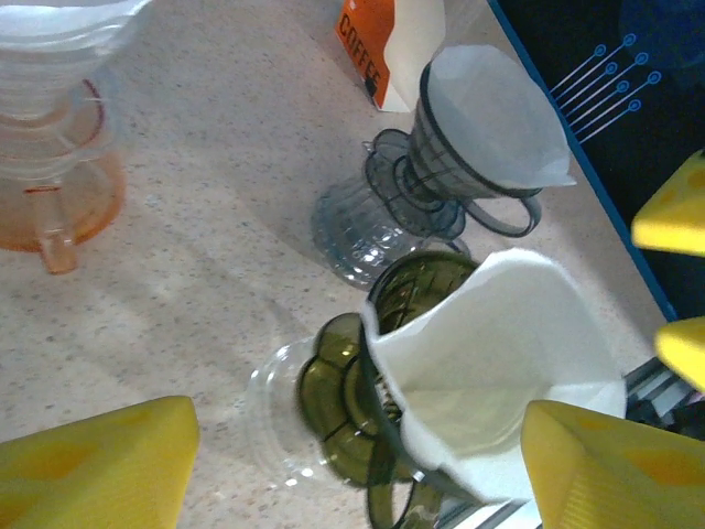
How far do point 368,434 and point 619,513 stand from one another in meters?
0.173

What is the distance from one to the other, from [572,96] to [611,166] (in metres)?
0.143

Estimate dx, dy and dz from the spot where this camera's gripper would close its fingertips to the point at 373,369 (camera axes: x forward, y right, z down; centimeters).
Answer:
(6.3, 0.7, 0.4)

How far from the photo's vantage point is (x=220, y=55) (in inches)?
16.37

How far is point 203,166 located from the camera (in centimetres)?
35.7

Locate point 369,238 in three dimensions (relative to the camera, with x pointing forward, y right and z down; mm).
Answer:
(330, 13, -19)

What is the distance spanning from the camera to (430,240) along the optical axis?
12.42 inches

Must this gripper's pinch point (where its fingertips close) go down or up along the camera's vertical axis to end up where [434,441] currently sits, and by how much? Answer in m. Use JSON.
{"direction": "down", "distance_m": 0.024}

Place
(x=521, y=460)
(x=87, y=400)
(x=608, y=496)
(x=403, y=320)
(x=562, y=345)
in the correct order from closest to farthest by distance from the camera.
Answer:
(x=608, y=496) → (x=521, y=460) → (x=562, y=345) → (x=403, y=320) → (x=87, y=400)

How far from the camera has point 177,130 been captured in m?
0.359

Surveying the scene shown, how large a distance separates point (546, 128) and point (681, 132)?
1.635 ft

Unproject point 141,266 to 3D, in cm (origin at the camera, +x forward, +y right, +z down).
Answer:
(30.2, -14.9, 0.2)

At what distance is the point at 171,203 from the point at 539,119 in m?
0.273

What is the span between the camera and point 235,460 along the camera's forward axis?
0.280m

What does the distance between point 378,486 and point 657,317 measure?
0.608 metres

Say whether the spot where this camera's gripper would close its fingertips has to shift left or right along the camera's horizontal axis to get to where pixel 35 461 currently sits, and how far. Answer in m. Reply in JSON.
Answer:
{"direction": "left", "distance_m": 0.052}

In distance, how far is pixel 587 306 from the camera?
184mm

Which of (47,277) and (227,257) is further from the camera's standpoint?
(227,257)

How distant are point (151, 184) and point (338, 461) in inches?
9.74

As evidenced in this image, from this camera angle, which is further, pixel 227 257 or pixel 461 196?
pixel 227 257

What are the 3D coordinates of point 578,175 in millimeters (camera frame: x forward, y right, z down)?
(671, 357, -139)

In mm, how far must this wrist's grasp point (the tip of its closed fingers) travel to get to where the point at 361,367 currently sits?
65

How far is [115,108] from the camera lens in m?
0.341

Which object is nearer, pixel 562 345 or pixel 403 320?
pixel 562 345

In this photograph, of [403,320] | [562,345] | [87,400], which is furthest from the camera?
[87,400]

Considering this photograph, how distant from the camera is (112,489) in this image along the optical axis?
0.064 meters

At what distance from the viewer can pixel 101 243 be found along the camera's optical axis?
295 millimetres
